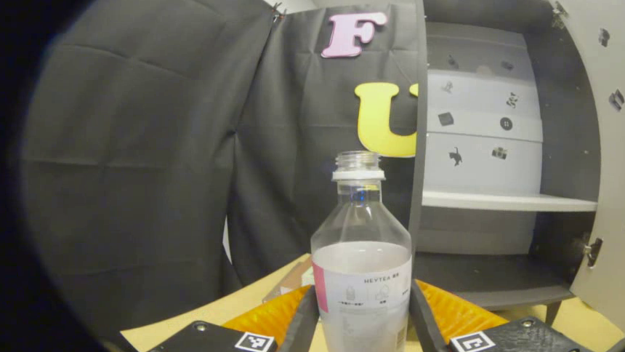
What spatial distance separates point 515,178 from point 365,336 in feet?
2.130

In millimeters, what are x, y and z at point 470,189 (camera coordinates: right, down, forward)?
(422, 45, 520)

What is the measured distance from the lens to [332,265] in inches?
4.25

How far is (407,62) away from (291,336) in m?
0.991

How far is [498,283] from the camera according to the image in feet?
1.025

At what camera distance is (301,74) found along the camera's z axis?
95.7 cm

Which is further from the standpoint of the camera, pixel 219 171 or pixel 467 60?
pixel 219 171

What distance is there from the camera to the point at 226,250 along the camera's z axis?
3.369ft

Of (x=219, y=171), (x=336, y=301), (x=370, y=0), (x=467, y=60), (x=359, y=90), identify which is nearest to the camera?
(x=336, y=301)

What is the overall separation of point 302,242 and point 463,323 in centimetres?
93.9

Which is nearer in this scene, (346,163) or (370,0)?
(346,163)

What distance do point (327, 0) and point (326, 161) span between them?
8.149ft

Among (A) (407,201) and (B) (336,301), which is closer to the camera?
(B) (336,301)

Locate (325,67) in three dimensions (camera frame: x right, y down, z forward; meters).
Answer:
(0.037, -0.541, 0.921)

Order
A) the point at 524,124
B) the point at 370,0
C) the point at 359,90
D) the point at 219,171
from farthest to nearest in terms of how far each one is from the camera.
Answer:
the point at 370,0 → the point at 219,171 → the point at 359,90 → the point at 524,124

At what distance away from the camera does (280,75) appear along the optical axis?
3.254ft

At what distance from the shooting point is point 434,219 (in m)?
0.544

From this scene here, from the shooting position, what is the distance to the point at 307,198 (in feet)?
3.047

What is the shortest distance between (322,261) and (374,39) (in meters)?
1.070

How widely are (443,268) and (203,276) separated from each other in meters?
0.916

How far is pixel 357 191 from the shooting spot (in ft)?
0.394

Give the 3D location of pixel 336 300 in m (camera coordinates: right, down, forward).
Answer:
(0.009, 0.073, 0.104)

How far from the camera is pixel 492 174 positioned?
1.623 ft
